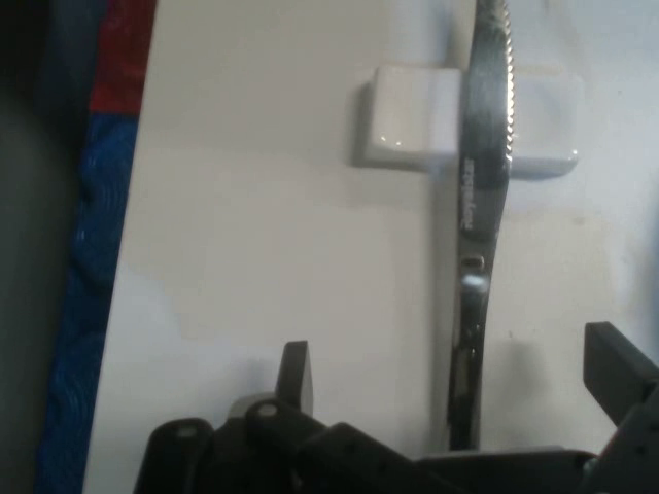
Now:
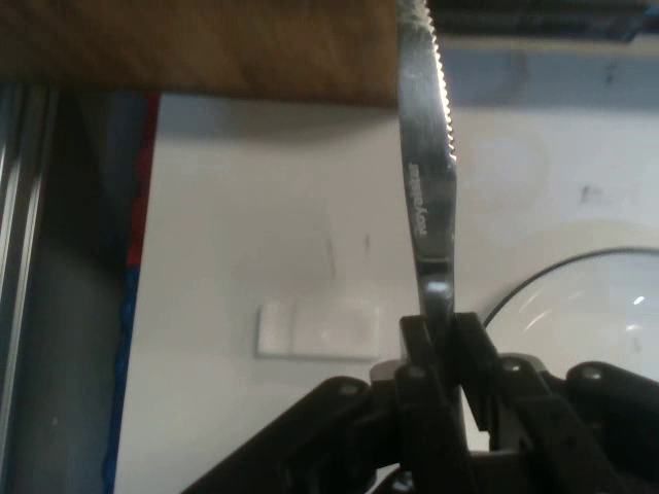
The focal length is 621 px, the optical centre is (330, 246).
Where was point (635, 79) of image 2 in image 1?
out of view
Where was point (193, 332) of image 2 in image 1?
[245, 125]
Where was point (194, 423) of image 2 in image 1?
[244, 271]
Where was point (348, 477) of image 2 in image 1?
out of view
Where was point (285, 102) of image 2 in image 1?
out of view
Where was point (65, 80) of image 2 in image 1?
out of view
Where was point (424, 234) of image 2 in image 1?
moved
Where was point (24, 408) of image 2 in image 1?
out of view
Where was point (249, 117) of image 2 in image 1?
out of view
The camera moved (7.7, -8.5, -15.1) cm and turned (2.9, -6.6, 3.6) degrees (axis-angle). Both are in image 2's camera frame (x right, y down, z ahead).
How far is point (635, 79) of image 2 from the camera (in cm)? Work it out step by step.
In image 1: out of view, so can't triangulate
Estimated depth: about 36.8 cm
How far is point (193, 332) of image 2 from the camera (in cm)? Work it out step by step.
In image 1: (245, 125)
Lens distortion: small
Corrected for the turn = (245, 125) rotated by (-2.9, 6.6, -3.6) degrees = (311, 162)
Parallax in y = 162 - 332 = -170 px
Pixels from centre = 162 - 246 = -84 px
Depth = (focal length * move down - pixels from centre * move ahead) / parallax = (621 * (-8.5) - (-84) * (-15.1)) / (-170) = (-5278.5 - 1268.4) / (-170) = -6546.9 / (-170) = 38.5 cm
